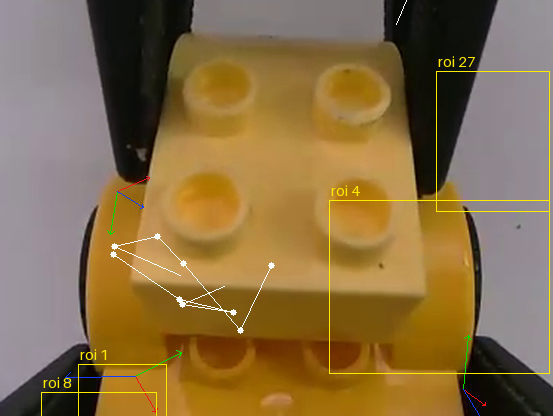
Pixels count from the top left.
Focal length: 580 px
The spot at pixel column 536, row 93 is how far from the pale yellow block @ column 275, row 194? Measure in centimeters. 10.2 centimetres
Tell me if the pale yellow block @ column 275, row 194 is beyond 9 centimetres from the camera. no
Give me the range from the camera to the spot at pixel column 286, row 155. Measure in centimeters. 7.3 centimetres
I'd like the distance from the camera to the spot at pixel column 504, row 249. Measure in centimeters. 11.9 centimetres
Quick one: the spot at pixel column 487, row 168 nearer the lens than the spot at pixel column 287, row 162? no
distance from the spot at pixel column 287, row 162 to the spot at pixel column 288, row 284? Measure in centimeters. 1.6 centimetres
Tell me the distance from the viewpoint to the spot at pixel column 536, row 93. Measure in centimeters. 14.3 centimetres
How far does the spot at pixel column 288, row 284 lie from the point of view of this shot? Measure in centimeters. 6.5 centimetres
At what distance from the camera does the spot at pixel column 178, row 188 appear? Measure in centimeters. 6.8 centimetres
